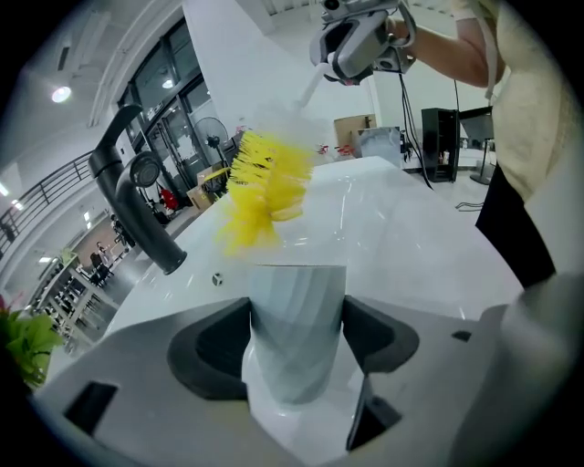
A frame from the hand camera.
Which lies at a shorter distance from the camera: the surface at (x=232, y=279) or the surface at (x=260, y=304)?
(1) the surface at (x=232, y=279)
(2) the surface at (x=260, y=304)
2

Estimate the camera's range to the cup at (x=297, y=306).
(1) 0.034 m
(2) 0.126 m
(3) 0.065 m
3

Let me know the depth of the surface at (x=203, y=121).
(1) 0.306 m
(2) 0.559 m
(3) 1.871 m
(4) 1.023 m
3

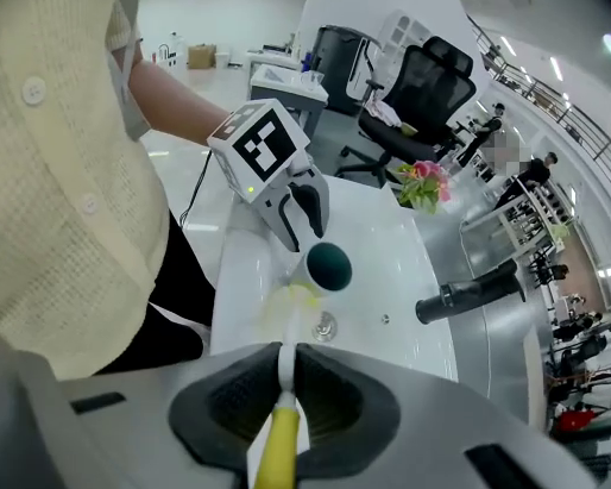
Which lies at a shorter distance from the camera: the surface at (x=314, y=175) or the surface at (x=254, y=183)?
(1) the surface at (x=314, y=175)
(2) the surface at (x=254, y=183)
2

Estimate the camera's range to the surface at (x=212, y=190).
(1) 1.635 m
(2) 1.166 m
2

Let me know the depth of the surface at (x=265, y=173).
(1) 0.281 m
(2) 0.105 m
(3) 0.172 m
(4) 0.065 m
3

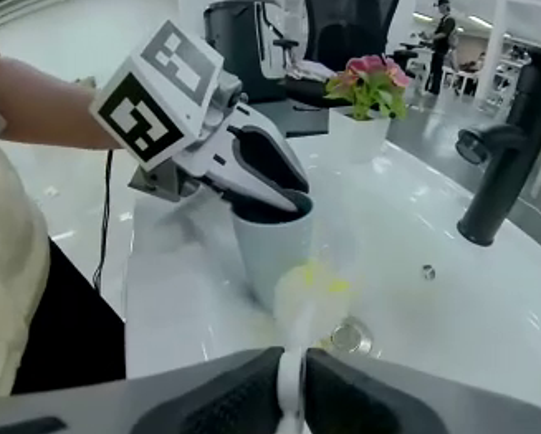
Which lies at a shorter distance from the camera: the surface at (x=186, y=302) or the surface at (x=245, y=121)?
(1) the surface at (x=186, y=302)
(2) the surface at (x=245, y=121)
1

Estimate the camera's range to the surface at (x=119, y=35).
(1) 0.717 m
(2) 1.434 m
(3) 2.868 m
3

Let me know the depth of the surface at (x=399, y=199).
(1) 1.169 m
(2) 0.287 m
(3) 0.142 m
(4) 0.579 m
2

